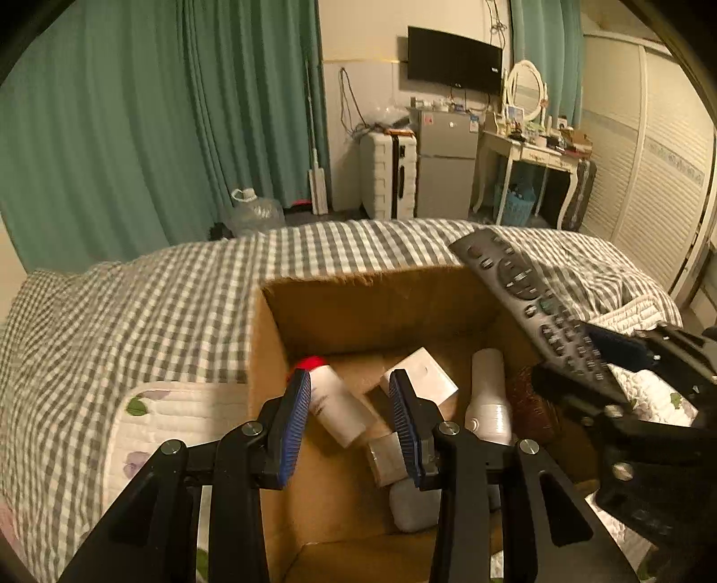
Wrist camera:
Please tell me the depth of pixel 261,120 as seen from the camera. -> 156 cm
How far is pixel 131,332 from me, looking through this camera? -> 26 cm
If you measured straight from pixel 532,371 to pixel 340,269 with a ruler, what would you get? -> 25 cm
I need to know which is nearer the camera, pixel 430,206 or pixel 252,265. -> pixel 252,265
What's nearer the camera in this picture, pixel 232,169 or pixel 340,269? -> pixel 340,269
